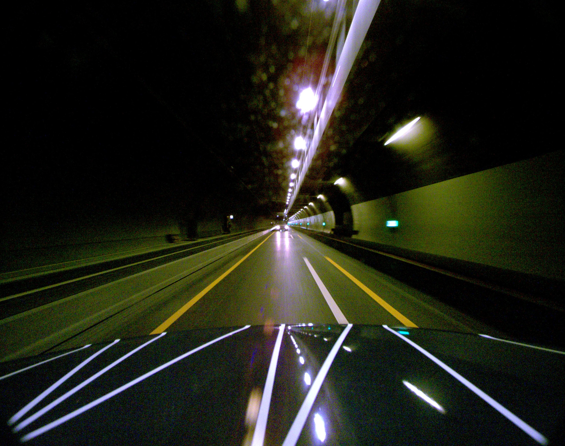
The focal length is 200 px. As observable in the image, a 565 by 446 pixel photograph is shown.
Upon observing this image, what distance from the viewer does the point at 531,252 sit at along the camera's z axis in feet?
16.8

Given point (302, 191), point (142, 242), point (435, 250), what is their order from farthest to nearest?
point (302, 191), point (142, 242), point (435, 250)

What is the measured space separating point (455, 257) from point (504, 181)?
2956 millimetres

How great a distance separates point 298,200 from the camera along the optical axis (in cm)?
3008

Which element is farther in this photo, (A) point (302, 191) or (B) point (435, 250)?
(A) point (302, 191)

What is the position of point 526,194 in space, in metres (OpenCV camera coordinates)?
(6.38, -0.80, 5.20)

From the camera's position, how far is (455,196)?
7.31 m

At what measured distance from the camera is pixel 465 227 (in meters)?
7.07

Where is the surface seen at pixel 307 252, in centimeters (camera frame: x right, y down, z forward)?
(136, 153, 1113)

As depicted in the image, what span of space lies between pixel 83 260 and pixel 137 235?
419 cm

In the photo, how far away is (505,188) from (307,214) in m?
43.8

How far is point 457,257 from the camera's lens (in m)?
7.21

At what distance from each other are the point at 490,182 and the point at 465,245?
2262 mm

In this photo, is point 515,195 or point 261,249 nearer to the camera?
point 515,195

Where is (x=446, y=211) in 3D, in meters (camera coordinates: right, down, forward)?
(6.45, -0.53, 7.87)

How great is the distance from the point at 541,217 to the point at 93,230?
58.3ft

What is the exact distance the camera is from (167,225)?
17706mm

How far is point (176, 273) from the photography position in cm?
548

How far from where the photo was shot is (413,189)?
9385 mm

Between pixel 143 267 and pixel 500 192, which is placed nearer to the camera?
pixel 500 192

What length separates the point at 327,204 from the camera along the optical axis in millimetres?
26047

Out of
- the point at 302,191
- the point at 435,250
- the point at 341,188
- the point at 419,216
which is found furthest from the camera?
the point at 302,191

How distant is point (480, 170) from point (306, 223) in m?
51.0
